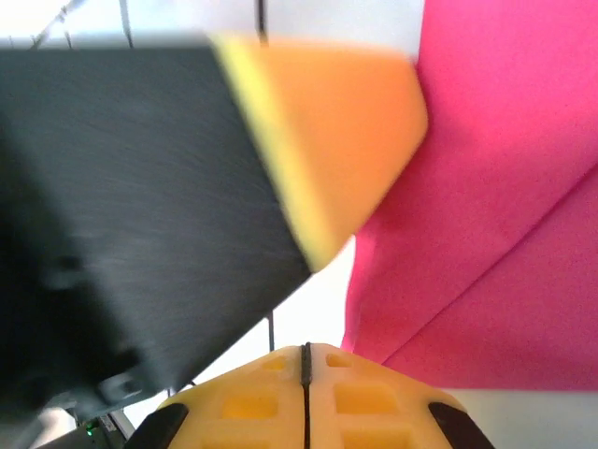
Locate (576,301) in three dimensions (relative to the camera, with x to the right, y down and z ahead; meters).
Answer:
(0.047, 0.012, 0.062)

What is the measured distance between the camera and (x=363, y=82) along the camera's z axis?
59 millimetres

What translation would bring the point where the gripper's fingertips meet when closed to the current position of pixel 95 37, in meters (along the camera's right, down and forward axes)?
(-0.114, -0.140, 0.109)

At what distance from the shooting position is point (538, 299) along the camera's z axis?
0.067 m

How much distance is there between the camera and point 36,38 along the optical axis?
11.46 inches

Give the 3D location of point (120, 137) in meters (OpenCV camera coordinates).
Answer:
(-0.023, -0.012, 0.048)

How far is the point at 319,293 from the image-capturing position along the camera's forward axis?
0.109 metres

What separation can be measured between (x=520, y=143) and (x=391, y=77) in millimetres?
25

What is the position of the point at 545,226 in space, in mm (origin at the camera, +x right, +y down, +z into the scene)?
(43, 0, 64)

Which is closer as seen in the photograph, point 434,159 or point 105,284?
point 105,284

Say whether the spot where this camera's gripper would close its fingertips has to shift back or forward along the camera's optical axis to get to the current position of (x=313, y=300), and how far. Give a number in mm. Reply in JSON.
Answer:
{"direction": "forward", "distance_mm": 18}

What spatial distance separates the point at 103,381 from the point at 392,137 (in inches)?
2.61

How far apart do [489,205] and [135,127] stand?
6.2 centimetres

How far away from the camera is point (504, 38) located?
61mm

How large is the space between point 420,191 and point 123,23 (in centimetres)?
16.8

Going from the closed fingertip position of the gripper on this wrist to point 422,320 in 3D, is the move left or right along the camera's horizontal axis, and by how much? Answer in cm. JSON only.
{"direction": "right", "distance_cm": 2.7}

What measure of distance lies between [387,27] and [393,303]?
0.063 metres

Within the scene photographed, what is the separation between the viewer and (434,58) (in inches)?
2.78

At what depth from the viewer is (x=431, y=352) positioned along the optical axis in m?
0.085

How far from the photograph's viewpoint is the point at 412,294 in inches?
3.36

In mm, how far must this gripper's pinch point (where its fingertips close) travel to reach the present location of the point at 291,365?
17

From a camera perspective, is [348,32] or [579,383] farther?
[348,32]

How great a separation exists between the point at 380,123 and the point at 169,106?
34 millimetres

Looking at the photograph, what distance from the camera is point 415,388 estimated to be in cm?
6.7
